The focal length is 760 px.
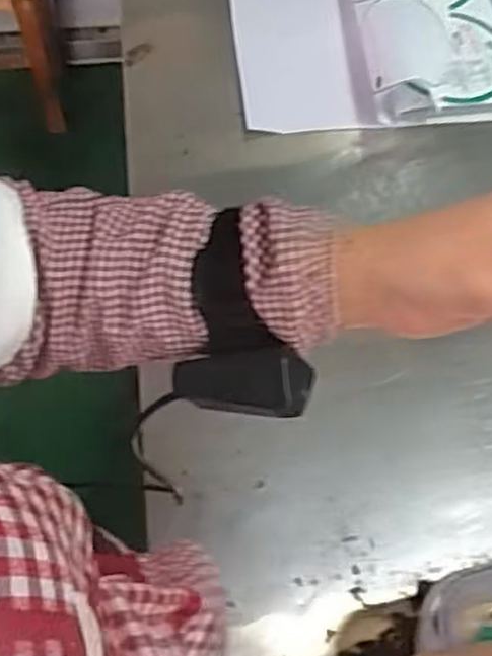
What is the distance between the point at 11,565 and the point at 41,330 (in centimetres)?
15.0

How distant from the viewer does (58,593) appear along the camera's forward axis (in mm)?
300

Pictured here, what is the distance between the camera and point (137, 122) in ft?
4.114

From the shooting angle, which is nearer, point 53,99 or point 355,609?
point 355,609

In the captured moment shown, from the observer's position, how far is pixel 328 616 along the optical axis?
0.739 m

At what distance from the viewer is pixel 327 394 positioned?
0.830 metres

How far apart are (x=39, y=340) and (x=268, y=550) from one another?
0.427 meters

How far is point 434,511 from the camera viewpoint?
0.785 metres

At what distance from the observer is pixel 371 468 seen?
0.804m

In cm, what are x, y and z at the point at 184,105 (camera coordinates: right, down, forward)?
(-10.4, -37.3, 123.5)

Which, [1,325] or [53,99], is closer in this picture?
[1,325]

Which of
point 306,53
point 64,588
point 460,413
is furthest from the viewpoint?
point 306,53

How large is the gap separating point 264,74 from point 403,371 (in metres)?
0.551

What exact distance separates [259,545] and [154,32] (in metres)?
0.840

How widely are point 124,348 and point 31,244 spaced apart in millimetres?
76

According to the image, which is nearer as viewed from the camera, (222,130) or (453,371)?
(453,371)

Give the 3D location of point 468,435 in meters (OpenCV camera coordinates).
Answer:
(0.230, 0.109, 0.824)

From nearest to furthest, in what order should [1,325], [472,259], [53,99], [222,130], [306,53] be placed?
[472,259] < [1,325] < [306,53] < [222,130] < [53,99]

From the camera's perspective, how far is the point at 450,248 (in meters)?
0.350

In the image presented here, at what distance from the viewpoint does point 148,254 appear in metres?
0.394

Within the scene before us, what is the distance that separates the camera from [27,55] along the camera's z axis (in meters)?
1.761

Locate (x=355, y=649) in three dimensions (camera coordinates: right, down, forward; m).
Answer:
(0.097, 0.288, 0.729)

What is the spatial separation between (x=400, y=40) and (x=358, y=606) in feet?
2.358
